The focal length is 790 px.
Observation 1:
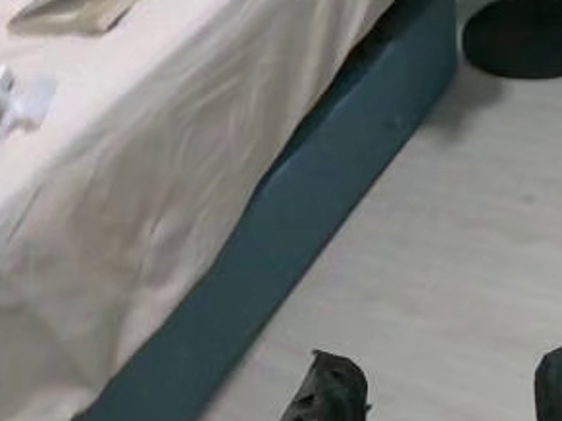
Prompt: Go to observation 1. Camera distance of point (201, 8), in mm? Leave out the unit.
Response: 1001

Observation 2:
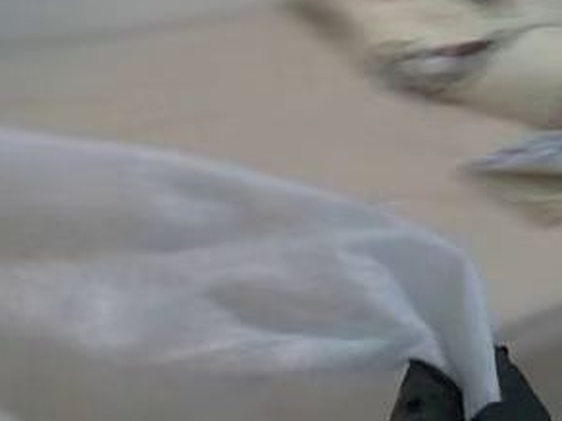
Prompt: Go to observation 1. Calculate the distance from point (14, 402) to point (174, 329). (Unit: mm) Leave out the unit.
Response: 253

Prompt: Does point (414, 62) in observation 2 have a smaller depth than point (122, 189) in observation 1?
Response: No.

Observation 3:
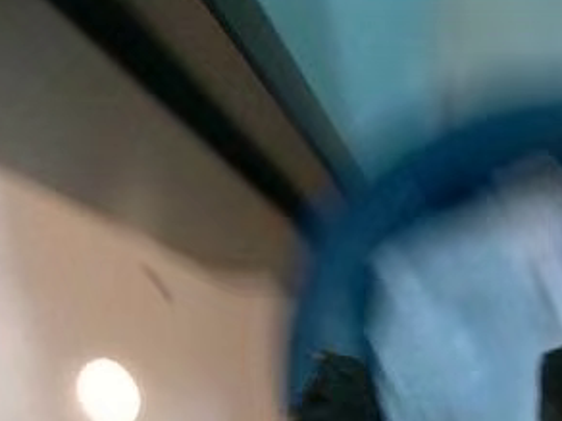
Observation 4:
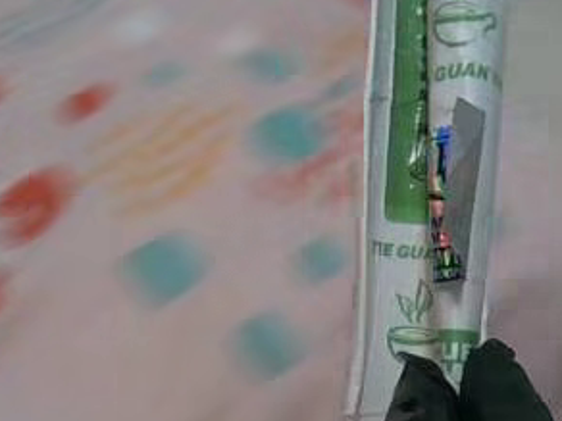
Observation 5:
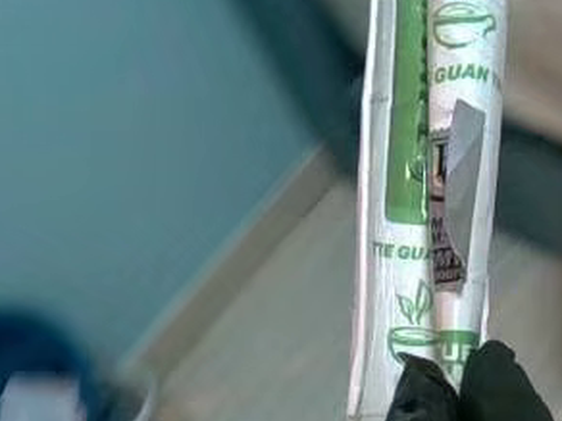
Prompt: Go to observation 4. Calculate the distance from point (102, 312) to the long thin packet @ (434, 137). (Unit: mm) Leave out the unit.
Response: 202

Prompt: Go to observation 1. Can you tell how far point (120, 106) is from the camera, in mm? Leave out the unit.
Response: 904

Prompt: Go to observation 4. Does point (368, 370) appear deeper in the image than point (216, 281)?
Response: No.

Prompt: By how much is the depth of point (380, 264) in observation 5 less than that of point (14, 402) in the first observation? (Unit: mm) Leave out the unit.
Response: 699

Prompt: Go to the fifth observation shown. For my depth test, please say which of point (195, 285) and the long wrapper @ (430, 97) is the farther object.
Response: point (195, 285)

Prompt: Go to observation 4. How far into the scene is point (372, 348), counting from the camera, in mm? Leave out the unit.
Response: 127

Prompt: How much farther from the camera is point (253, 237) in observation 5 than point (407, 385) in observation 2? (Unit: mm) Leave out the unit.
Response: 985

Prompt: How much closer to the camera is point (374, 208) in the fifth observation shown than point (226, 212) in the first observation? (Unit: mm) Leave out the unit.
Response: 908

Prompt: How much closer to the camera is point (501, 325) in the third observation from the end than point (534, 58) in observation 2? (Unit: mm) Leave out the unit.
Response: 595

